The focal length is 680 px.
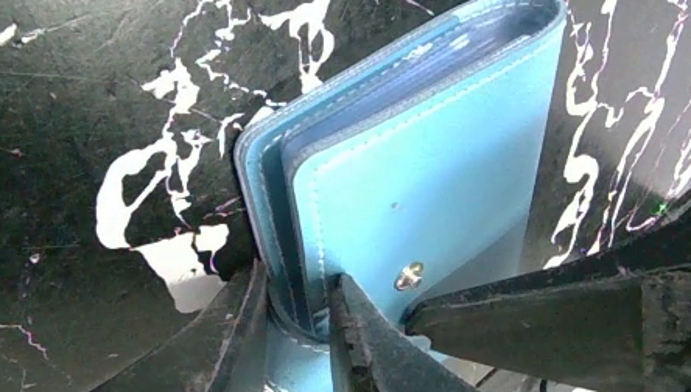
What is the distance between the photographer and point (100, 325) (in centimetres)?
12.6

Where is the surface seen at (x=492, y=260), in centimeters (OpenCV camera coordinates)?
(4.0, 1.8, 18.7)

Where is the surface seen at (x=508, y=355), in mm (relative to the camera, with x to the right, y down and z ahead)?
(42, 41, 177)

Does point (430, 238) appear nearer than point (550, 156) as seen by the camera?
Yes

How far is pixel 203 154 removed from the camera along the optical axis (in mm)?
120

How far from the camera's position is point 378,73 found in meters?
0.133

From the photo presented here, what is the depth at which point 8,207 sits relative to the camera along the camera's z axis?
0.324 feet

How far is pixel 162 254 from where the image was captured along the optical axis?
0.415 feet

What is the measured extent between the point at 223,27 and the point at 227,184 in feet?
0.107

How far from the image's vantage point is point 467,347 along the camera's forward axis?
176 mm

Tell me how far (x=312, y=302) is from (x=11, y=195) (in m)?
0.066

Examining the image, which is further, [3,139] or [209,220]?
[209,220]

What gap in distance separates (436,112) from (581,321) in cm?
6.9

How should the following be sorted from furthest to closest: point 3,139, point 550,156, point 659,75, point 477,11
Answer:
point 659,75 > point 550,156 > point 477,11 > point 3,139

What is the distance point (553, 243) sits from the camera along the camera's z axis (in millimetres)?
274

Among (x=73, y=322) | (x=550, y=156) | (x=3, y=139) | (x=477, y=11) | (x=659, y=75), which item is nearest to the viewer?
(x=3, y=139)

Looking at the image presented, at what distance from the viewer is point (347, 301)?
4.75 inches

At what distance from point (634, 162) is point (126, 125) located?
0.240 m

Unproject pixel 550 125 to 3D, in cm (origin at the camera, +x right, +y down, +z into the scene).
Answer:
(6.3, -2.2, 21.2)

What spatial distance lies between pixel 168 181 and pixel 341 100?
36mm

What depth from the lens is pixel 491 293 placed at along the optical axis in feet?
0.542

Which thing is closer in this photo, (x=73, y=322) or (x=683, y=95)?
(x=73, y=322)

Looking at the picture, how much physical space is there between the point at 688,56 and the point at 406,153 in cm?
18.2
